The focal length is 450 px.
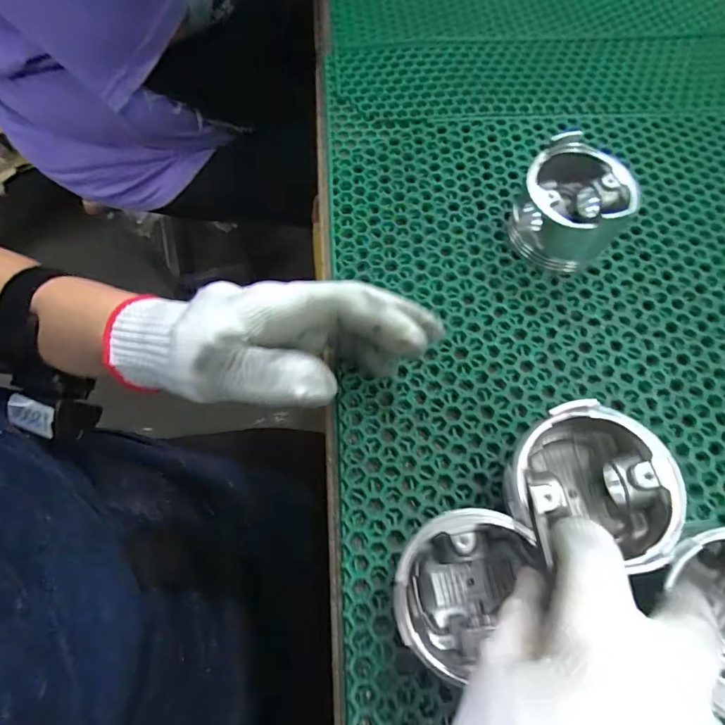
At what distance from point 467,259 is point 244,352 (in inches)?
7.54

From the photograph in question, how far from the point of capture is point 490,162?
14.17 inches

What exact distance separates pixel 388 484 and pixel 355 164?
0.821 ft

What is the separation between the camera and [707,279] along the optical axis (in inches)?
12.48

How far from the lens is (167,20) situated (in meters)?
0.377

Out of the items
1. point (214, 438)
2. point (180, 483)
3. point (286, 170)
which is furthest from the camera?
point (286, 170)

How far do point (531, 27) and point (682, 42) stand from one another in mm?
144

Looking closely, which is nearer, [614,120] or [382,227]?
[382,227]

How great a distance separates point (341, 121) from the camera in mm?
380

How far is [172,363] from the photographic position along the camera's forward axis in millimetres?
218

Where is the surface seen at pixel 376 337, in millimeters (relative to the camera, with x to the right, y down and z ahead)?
(7, -12, 212)

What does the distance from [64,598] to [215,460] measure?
0.227 meters

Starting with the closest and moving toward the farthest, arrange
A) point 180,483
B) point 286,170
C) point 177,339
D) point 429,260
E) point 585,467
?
point 177,339 → point 585,467 → point 429,260 → point 180,483 → point 286,170

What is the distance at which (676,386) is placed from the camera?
0.938 feet

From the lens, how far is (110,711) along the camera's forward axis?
0.223 meters

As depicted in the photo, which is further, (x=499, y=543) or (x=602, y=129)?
(x=602, y=129)

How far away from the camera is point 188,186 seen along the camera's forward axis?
664 millimetres

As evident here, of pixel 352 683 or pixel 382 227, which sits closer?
pixel 352 683

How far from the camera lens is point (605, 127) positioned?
375mm

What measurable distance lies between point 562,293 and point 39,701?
349mm

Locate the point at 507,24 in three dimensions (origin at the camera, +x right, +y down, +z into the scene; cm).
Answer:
(14.0, -32.7, 43.1)

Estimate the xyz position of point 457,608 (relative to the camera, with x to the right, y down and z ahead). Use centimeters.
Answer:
(4.8, 12.5, 22.7)

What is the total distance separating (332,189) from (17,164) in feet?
3.041
